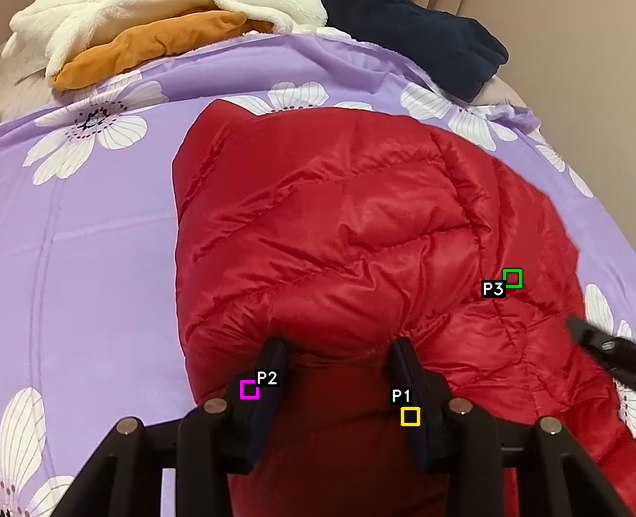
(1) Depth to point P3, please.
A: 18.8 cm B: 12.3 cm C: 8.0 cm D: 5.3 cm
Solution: B
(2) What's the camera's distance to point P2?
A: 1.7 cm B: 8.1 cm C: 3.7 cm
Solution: B
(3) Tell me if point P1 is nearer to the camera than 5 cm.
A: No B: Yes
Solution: A
